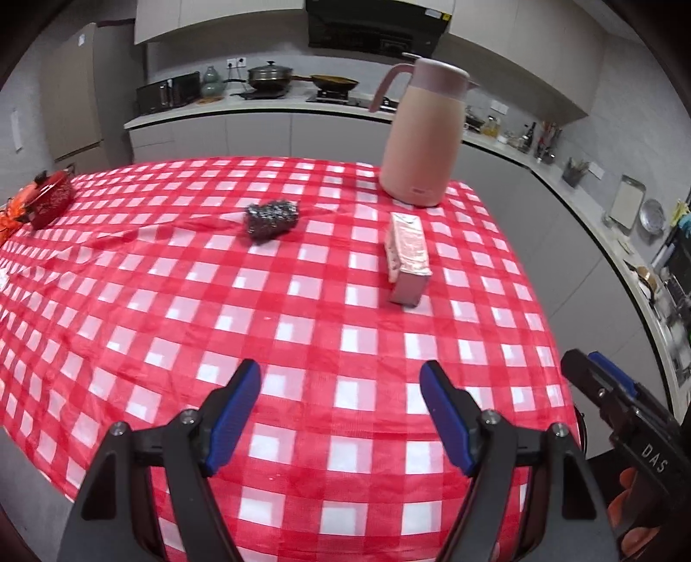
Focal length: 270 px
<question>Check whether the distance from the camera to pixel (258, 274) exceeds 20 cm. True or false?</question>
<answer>True.</answer>
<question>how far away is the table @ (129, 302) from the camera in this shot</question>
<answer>About 24.4 cm.</answer>
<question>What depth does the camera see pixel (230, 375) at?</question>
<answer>About 21.4 cm.</answer>
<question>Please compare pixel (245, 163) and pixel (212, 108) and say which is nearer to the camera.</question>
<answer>Pixel (245, 163).</answer>
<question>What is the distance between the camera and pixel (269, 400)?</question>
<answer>About 20.5 cm.</answer>
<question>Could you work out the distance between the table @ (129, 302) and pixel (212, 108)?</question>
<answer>About 165.9 cm.</answer>
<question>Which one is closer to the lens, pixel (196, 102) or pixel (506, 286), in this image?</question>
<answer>Pixel (506, 286).</answer>
